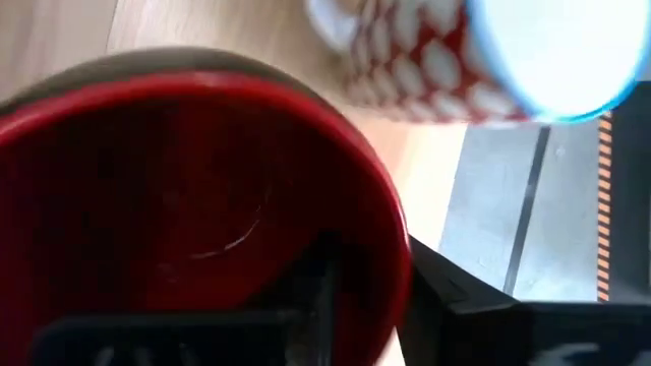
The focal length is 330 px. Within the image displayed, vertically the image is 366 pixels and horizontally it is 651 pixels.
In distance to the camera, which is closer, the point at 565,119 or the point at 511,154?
the point at 565,119

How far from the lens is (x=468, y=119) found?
0.122 m

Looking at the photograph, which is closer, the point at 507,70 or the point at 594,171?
the point at 507,70

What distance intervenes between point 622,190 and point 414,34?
226.8 cm

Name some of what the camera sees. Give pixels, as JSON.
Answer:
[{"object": "dark red mug", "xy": [193, 203]}]

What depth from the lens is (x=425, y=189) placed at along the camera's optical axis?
21.1 centimetres

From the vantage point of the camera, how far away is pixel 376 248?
86 millimetres

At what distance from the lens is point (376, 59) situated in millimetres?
133

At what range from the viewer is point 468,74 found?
0.099 metres

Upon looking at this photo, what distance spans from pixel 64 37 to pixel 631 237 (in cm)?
248.7

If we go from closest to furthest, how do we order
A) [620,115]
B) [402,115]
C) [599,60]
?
[599,60] < [402,115] < [620,115]

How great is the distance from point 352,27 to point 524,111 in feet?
0.264

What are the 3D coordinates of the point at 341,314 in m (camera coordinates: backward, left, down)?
(-0.098, -0.003, 0.039)

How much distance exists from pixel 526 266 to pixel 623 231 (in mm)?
709

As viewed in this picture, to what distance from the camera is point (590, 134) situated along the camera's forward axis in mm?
1678

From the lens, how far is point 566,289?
1729mm

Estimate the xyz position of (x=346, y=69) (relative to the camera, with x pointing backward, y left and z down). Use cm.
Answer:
(-16.9, -0.8, -5.8)

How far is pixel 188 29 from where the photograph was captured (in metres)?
0.153
